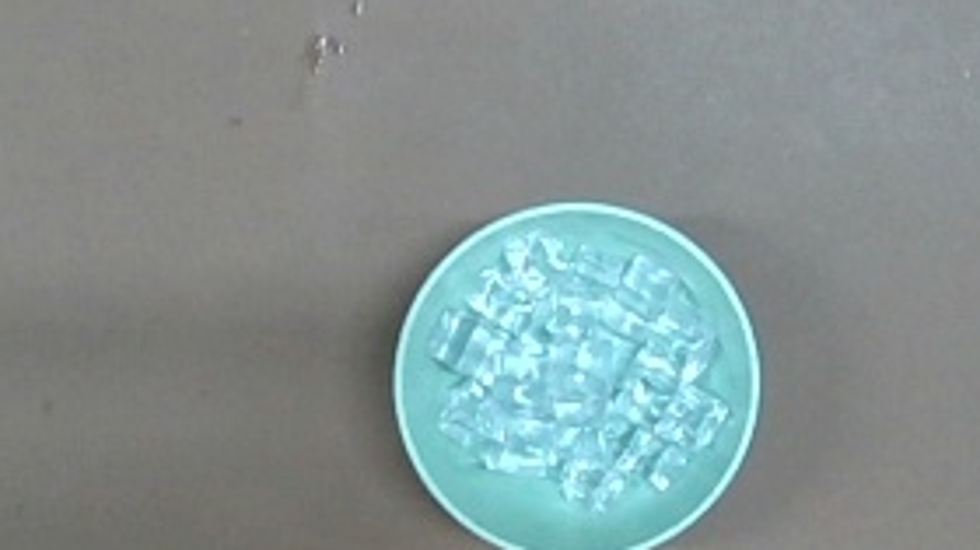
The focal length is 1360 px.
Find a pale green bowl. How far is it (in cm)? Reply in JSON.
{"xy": [516, 513], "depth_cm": 52.4}
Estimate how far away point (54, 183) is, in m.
0.54
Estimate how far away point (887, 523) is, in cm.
55.6
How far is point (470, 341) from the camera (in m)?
0.52
